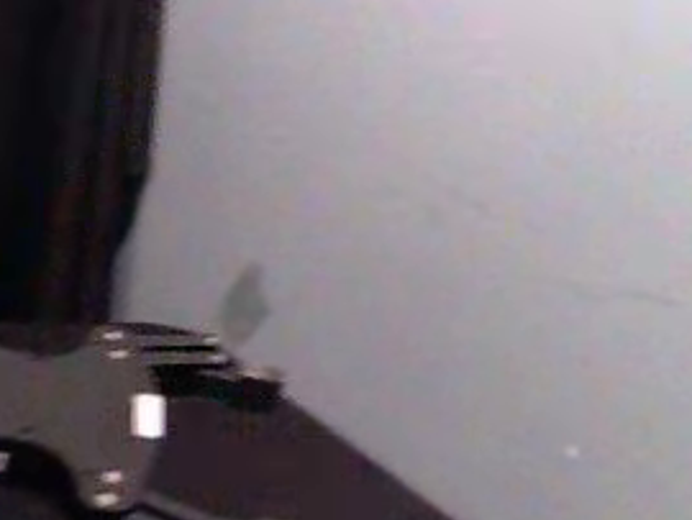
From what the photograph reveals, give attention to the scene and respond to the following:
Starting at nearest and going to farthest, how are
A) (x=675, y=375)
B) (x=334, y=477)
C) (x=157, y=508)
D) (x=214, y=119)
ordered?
1. (x=157, y=508)
2. (x=675, y=375)
3. (x=334, y=477)
4. (x=214, y=119)

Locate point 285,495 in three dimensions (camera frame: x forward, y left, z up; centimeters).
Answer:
(60.1, 3.6, -14.2)

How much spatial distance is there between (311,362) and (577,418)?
9.50 inches

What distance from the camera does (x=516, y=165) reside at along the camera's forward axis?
23.64 inches

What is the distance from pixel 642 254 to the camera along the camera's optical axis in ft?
1.75

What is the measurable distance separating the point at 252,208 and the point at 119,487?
521mm

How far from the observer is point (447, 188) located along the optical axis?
645 mm

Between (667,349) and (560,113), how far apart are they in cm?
14.1

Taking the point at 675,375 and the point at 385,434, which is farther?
the point at 385,434

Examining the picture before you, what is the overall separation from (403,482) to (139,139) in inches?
17.99

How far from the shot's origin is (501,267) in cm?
60.8

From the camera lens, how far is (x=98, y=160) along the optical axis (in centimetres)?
94.2

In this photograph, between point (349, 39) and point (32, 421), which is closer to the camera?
point (32, 421)

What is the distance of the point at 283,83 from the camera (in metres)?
0.79

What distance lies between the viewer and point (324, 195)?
741 millimetres

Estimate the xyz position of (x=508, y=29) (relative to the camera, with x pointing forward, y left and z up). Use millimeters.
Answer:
(610, -89, 129)

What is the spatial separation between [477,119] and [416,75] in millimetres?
64

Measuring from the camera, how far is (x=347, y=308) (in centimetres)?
71.9

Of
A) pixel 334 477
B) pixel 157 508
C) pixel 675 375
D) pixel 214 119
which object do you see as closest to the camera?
pixel 157 508

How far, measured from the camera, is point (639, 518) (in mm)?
527

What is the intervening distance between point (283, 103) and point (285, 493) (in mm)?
318

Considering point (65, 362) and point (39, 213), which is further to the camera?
point (39, 213)

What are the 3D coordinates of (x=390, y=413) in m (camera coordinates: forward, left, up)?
(0.679, -0.029, -0.103)
